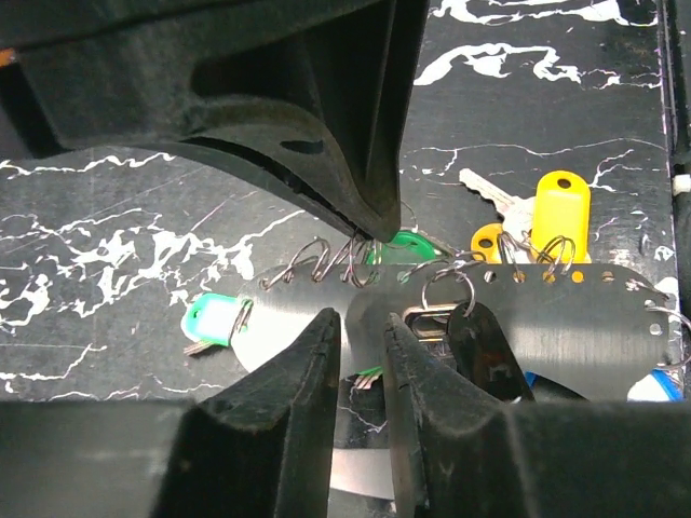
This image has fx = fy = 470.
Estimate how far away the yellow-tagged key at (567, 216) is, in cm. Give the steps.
True size ≈ 2.0 cm
Edges: (535, 213), (588, 218)
Apparent size = √((588 - 535)² + (218 - 213)²) = 53 px
Distance = focal length · true size / apparent size = 470 · 2.0 / 53 = 17.7 cm
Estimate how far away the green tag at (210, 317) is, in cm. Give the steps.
True size ≈ 2.3 cm
Edges: (206, 341), (215, 293)
Apparent size = √((215 - 206)² + (341 - 293)²) = 49 px
Distance = focal length · true size / apparent size = 470 · 2.3 / 49 = 22.1 cm
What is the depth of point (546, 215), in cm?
18.9
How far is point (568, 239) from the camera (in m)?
0.181
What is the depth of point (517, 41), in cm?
24.2
